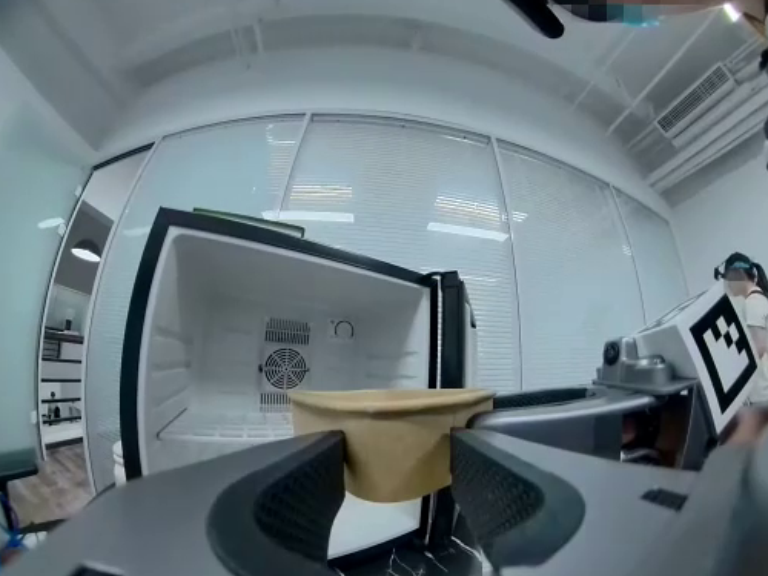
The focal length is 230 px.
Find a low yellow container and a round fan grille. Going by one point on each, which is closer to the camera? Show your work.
Low yellow container: at (397, 433), depth ≈ 9.0 cm
Round fan grille: at (284, 370), depth ≈ 42.6 cm
Compare the depths: 9.0 < 42.6
Closer to the camera: low yellow container
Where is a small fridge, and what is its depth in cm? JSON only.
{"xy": [243, 312], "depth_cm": 40.3}
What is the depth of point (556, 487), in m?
0.040
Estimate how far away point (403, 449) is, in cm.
9.1
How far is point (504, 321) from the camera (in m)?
0.938
